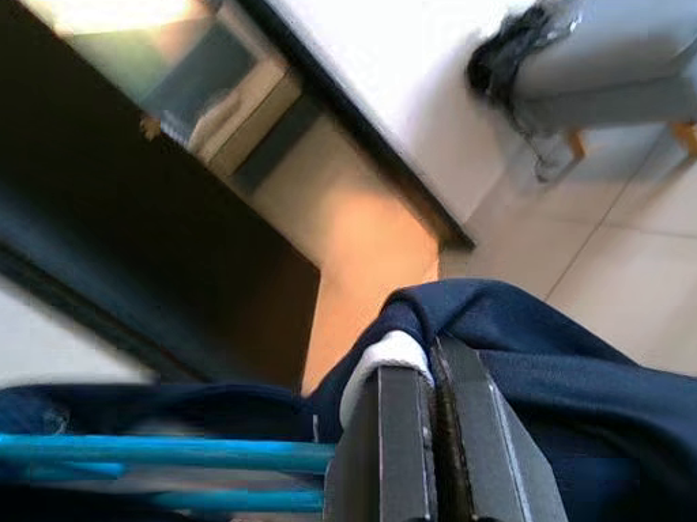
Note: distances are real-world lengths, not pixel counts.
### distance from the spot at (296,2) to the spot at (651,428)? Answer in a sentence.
The estimated distance from the spot at (651,428) to the spot at (296,2) is 120 centimeters.

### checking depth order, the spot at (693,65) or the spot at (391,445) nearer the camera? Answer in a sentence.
Between the spot at (693,65) and the spot at (391,445), the one more in the foreground is the spot at (391,445).

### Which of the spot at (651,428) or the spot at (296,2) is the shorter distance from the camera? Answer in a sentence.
Checking the spot at (651,428) against the spot at (296,2), the one with less depth is the spot at (651,428).

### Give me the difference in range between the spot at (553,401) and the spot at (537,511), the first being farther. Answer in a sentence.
Along the depth axis, the spot at (553,401) lies beyond the spot at (537,511) by 4 centimeters.

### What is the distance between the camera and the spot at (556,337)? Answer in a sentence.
The distance from the camera to the spot at (556,337) is 13 centimeters.

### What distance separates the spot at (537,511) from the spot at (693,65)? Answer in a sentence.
The 3D distance between the spot at (537,511) and the spot at (693,65) comes to 113 centimeters.

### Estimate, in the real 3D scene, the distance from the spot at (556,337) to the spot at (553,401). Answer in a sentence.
In the real scene, the spot at (556,337) and the spot at (553,401) are separated by 3 centimeters, point to point.

